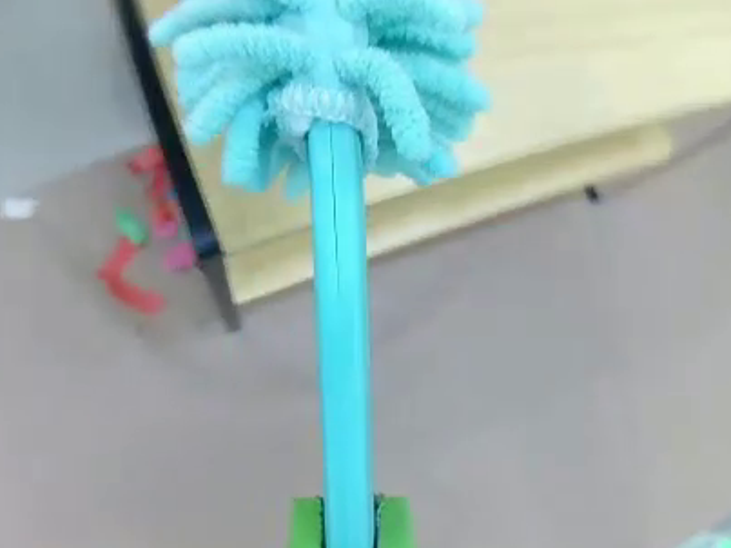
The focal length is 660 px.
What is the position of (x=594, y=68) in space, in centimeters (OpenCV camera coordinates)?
(11.7, -10.7, 31.5)

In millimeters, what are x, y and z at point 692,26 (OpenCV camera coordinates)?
(188, -147, 332)

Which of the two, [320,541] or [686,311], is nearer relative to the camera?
[320,541]

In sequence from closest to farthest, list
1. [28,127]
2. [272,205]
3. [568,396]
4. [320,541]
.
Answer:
[320,541]
[272,205]
[568,396]
[28,127]

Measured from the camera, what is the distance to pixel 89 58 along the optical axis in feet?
4.99

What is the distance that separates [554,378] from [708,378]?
0.665 ft

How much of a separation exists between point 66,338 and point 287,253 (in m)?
0.26

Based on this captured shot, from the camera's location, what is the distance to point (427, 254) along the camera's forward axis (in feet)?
2.11

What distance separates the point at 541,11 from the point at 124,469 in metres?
0.51

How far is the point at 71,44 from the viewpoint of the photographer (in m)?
1.52

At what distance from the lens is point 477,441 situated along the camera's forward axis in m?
0.62

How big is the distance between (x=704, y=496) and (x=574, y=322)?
0.861 feet

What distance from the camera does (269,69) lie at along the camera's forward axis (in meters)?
0.12

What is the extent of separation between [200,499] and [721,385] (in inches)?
22.85

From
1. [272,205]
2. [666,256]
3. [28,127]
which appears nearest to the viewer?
[272,205]

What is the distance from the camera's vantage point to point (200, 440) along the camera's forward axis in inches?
22.72

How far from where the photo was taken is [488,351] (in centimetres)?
63.7

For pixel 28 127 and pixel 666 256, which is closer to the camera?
pixel 666 256

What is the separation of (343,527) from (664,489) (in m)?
0.65

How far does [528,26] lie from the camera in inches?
12.31

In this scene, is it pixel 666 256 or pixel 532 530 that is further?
pixel 666 256

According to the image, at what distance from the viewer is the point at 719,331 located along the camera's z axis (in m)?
0.69

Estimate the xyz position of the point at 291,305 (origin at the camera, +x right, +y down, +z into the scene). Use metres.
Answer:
(-0.069, 0.029, 0.613)
